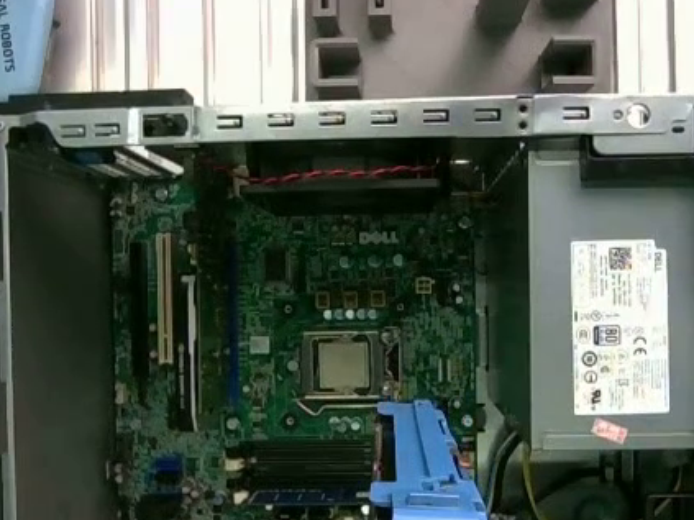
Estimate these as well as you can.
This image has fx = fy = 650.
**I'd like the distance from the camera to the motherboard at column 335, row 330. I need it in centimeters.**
The camera is 43.1 cm from the motherboard at column 335, row 330.

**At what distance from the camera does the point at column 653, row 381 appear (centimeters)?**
27.7 cm or so.

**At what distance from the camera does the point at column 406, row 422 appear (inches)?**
Estimated at 8.8 in.

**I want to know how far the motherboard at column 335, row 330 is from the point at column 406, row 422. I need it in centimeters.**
Close to 21.0 cm.

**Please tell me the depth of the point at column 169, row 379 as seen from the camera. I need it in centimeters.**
Roughly 44.1 cm.

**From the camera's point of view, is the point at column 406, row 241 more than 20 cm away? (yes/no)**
Yes

